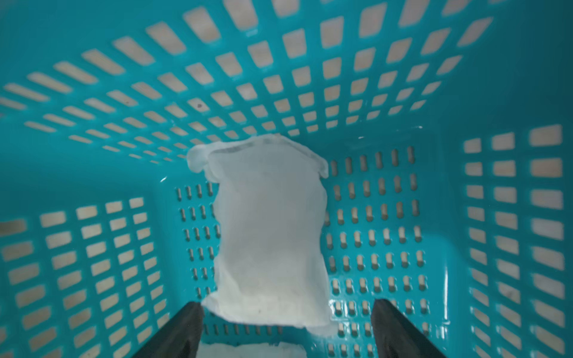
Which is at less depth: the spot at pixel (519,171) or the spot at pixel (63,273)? the spot at pixel (519,171)
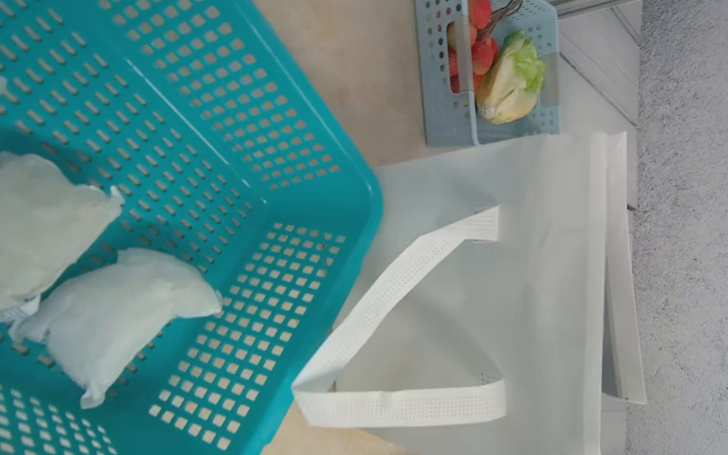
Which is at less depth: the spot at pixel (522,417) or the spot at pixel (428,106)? the spot at pixel (522,417)
